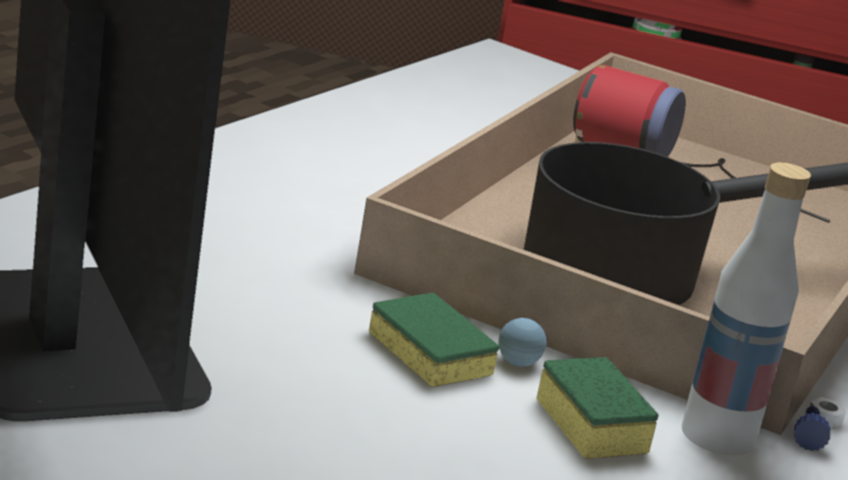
| the nut at x=830, y=411 or the jar at x=628, y=110 in front | nut |
| depth of the sponge at x=433, y=339 (m) | 1.36 |
| viewer distance to the spot at pixel x=721, y=350 (m) | 1.29 |
| depth of the spot at pixel x=640, y=19 (m) | 2.67 |
